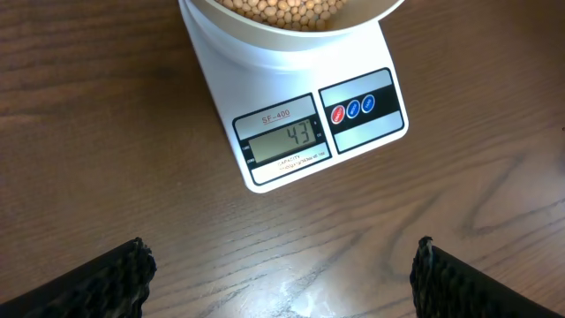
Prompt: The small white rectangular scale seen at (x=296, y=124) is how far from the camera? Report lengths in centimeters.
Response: Depth: 22.7 cm.

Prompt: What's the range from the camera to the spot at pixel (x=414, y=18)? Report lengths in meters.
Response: Roughly 0.275 m from the viewpoint.

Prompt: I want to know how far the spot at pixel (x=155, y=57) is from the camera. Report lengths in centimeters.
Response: It's roughly 22.6 cm from the lens.

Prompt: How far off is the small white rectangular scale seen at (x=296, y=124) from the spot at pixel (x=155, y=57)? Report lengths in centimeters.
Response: Straight line: 12.3 cm.

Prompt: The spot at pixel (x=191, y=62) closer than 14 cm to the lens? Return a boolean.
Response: false

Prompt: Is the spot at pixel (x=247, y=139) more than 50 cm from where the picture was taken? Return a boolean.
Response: false

